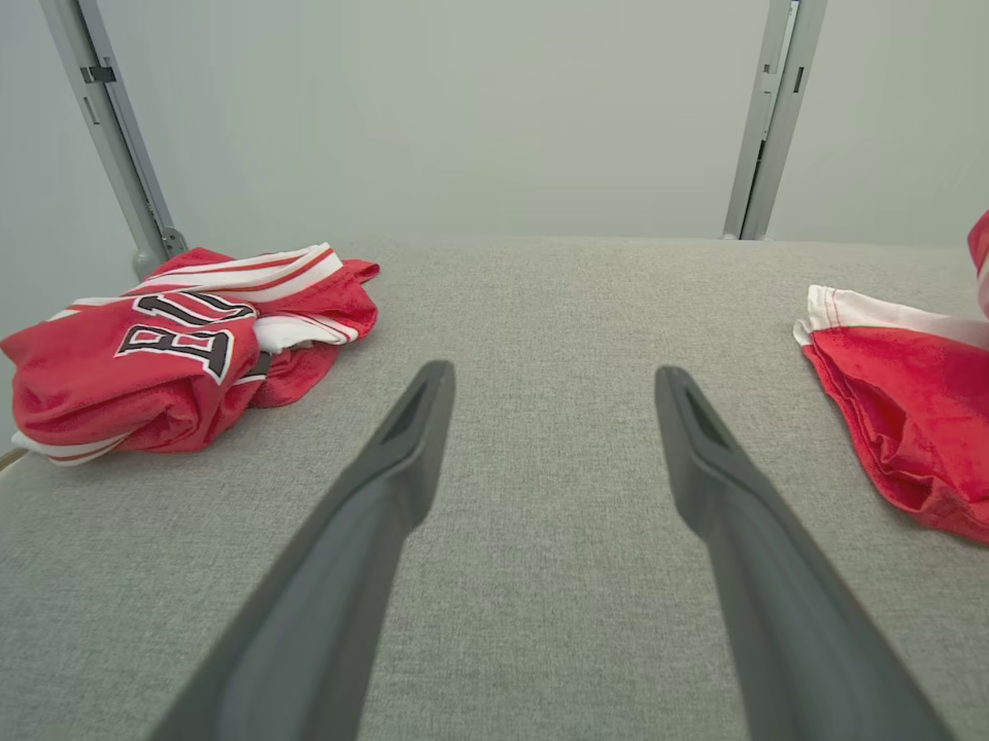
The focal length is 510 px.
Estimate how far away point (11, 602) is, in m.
0.194
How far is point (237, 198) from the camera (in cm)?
84.1
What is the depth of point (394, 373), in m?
0.303
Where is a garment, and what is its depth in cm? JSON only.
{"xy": [147, 366], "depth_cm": 22.0}
